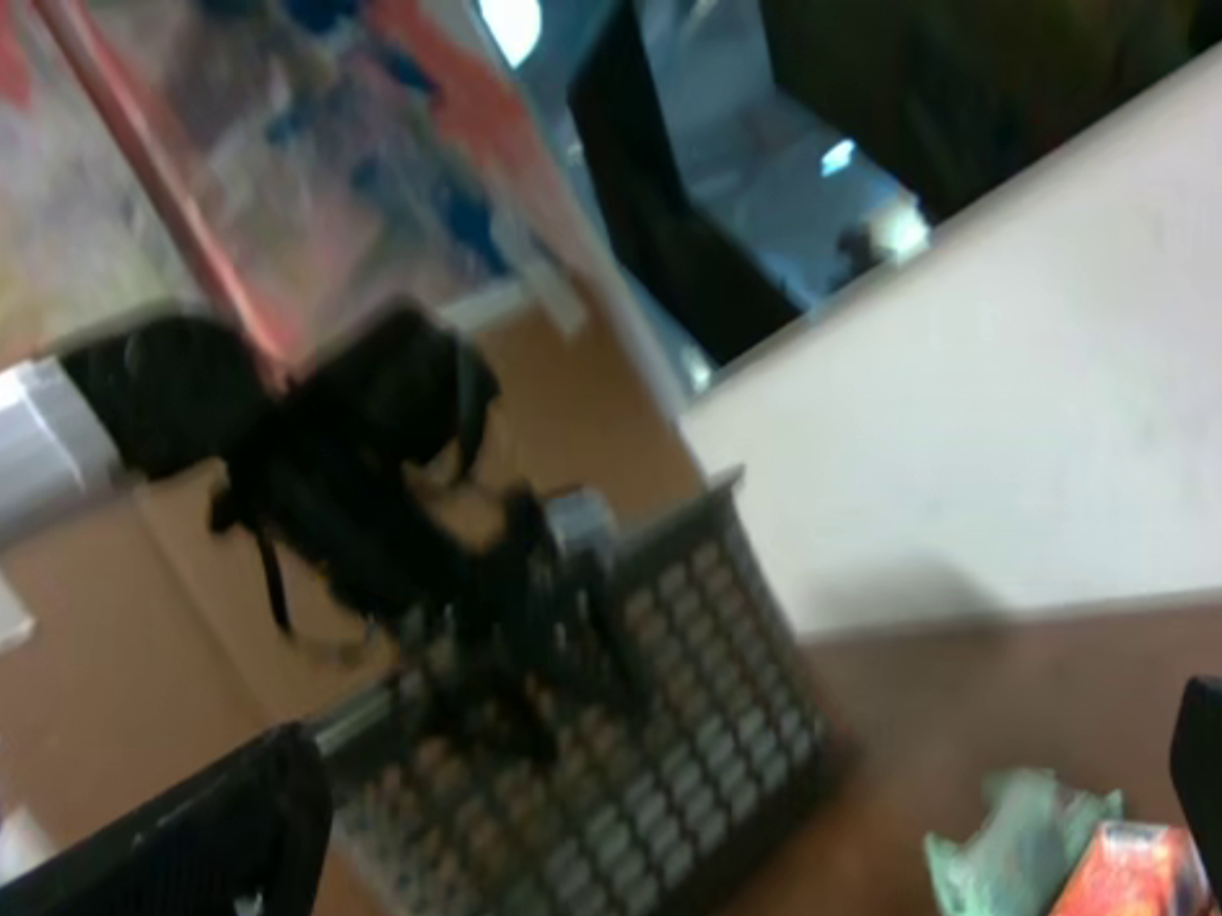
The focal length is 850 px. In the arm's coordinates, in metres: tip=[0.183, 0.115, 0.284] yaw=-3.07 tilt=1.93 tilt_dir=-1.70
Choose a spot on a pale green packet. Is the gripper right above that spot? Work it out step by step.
Pale green packet: at (1000, 878)
Going straight down, the gripper lands: below the picture
Error right in the picture ≈ 0.036 m
Error up in the picture ≈ 0.355 m
Picture right, in the arm's axes = (cos(yaw), sin(yaw)) = (cos(-3.07), sin(-3.07)) = (-0.997, -0.072)
Picture up, in the arm's axes = (-sin(yaw), cos(yaw)) = (0.072, -0.997)
Move = error right × picture right + error up × picture up = 0.036 × (-0.997, -0.072) + 0.355 × (0.072, -0.997) = (-0.010, -0.357) m
Goal = tip + move = (0.183, 0.115) + (-0.010, -0.357) = (0.173, -0.242) m
Length of the move = √((-0.010)² + (-0.357)²) = 0.357 m
Lined up (within 0.02 m)? 0.357 ≥ 0.02, so no
